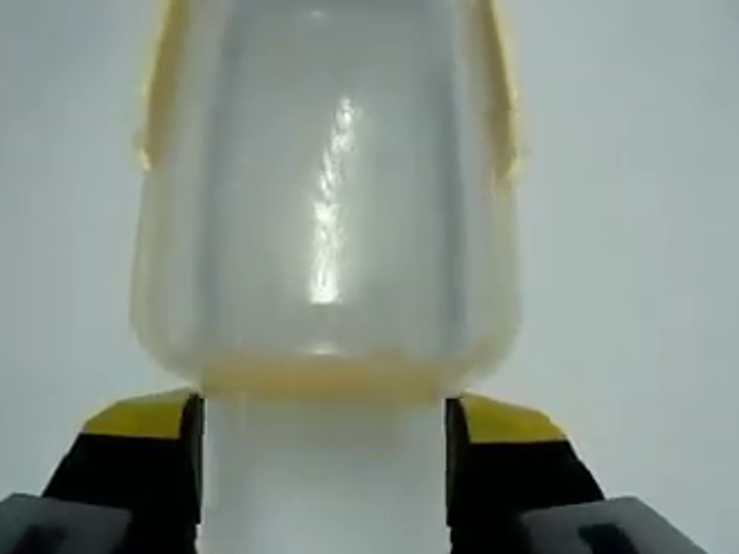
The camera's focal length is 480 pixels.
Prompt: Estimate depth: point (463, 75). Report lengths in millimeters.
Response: It's about 204 mm away.

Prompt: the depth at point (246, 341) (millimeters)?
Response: Maybe 169 mm.

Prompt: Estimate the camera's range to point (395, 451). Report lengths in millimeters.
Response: I'd say 189 mm.

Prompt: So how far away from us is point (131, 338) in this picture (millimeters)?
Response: Looks like 184 mm.

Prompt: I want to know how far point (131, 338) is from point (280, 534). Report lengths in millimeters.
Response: roughly 105 mm

